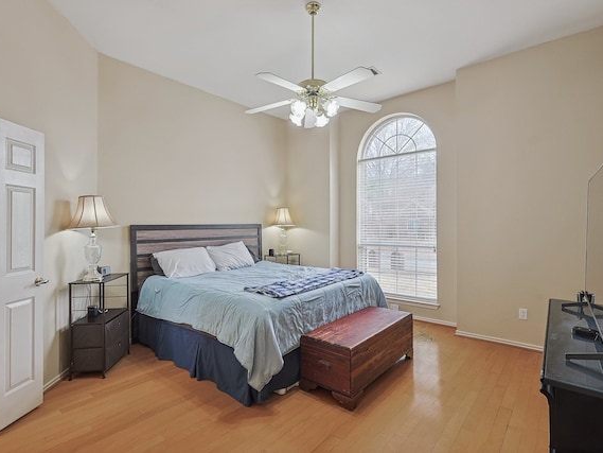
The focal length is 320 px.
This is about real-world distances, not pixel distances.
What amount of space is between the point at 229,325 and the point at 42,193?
180cm

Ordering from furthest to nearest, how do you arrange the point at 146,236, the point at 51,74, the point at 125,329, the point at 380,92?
the point at 380,92 > the point at 146,236 > the point at 125,329 > the point at 51,74

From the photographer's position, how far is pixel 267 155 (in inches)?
216

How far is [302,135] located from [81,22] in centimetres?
340

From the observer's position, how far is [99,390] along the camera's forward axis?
8.55 ft

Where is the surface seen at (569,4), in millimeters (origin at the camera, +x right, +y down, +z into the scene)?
(2256, -1868, 2812)

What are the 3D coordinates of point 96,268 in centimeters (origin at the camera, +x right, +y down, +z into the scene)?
(-199, 41, 308)

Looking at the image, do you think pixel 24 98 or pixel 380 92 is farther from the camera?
pixel 380 92

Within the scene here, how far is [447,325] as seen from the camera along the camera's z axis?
14.2 feet

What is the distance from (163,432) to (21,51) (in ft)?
9.63

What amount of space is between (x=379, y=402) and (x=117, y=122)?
3.81 meters

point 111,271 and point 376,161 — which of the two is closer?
point 111,271

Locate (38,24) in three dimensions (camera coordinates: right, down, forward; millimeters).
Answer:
(-2104, -1611, 2517)

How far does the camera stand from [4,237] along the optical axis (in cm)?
214

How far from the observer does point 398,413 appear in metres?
2.35

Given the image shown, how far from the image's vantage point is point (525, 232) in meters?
3.55

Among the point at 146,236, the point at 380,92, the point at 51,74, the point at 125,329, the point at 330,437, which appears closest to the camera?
the point at 330,437

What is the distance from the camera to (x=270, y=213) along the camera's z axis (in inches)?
219

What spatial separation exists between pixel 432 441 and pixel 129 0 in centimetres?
393

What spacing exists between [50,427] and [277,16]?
11.8ft

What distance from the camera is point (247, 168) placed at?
5164mm

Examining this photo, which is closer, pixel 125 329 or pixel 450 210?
pixel 125 329

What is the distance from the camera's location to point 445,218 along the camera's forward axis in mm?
4363
